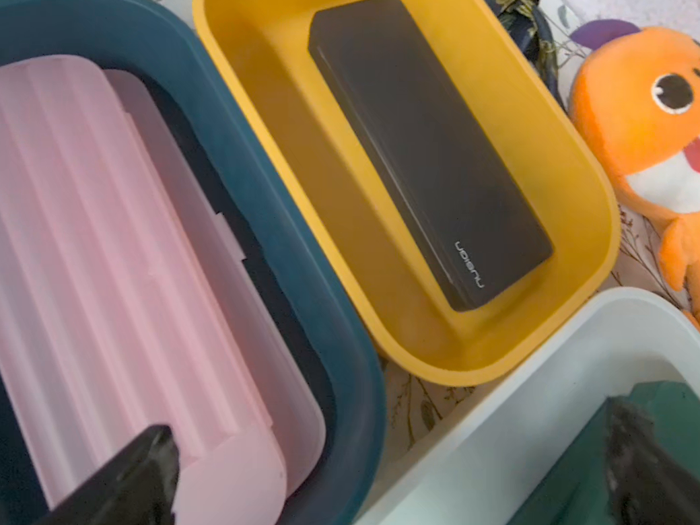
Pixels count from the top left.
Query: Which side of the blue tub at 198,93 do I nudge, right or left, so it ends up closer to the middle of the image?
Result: Left.
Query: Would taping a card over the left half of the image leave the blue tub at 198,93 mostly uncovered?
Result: No.
